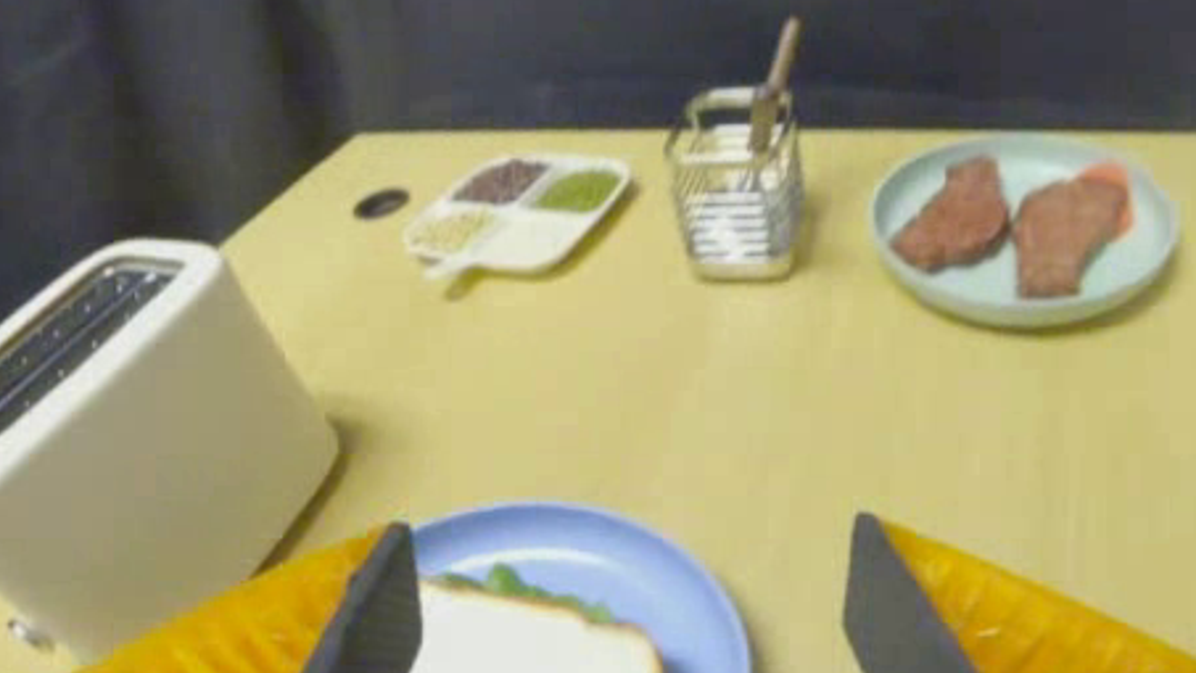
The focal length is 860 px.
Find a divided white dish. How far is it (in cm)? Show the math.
Pixel: (516, 212)
Opposite edges: (404, 227), (616, 204)
Size in the image = √((616 − 404)² + (227 − 204)²) = 213 px
Real size ≈ 17.0 cm
Depth = focal length × real size ÷ size in the image = 860 × 17.0 ÷ 213 = 68.6 cm
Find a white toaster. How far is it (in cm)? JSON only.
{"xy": [106, 444], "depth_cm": 30.2}
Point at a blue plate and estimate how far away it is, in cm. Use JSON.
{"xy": [706, 626], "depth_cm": 31.5}
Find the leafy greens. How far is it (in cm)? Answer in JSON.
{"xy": [516, 592], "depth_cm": 34.1}
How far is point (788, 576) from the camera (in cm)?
34.5
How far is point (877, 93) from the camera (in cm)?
78.8
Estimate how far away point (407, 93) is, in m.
1.012
